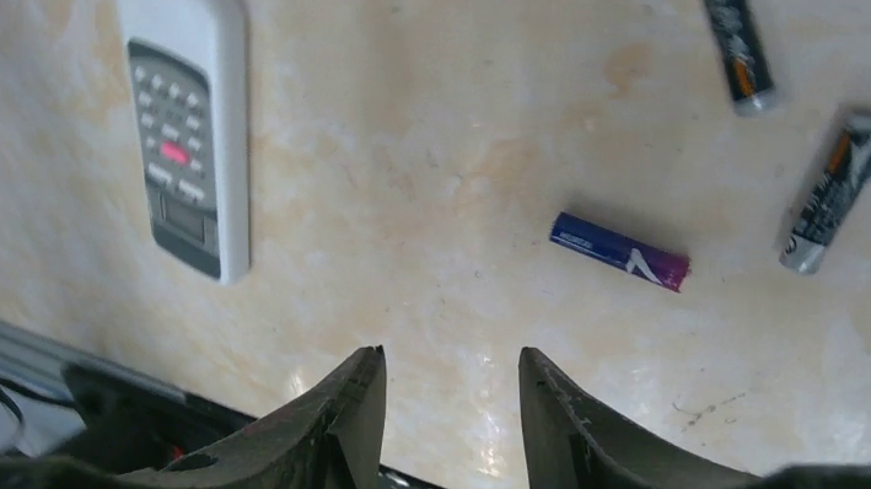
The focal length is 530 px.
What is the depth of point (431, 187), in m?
0.195
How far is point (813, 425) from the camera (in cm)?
17.1
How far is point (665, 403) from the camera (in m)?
0.193
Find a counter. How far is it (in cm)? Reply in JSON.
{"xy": [409, 132], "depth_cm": 18.8}
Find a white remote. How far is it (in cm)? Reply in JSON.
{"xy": [182, 132], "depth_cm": 21.7}
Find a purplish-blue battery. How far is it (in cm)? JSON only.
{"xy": [618, 251], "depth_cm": 16.4}
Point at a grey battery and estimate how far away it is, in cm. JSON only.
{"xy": [833, 191], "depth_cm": 13.0}
